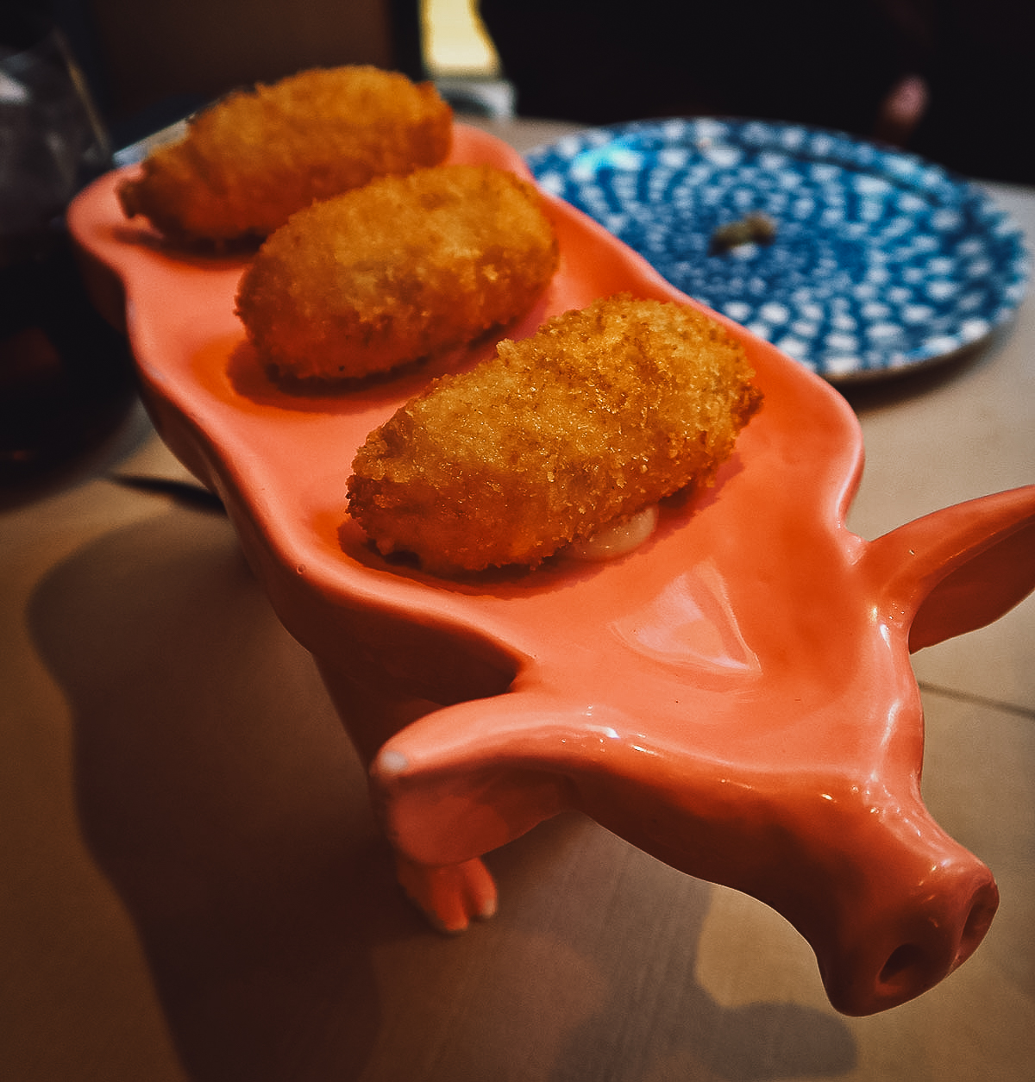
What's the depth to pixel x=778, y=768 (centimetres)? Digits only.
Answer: 15.3
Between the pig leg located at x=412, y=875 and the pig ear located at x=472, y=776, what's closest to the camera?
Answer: pig ear
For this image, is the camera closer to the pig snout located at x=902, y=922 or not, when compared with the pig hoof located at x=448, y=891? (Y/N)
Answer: Y
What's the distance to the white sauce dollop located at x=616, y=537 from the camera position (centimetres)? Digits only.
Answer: 18.8
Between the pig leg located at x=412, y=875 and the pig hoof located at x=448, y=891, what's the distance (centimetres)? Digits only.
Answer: 0.7
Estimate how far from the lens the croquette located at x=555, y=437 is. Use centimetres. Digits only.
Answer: 18.8
